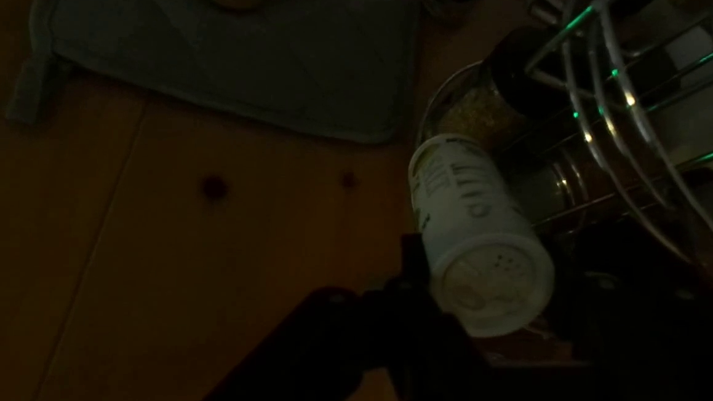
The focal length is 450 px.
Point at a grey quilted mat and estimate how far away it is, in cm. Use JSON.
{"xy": [277, 86], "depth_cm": 26.9}
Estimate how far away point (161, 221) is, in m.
0.228
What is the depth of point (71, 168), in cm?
22.0
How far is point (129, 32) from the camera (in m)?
0.245
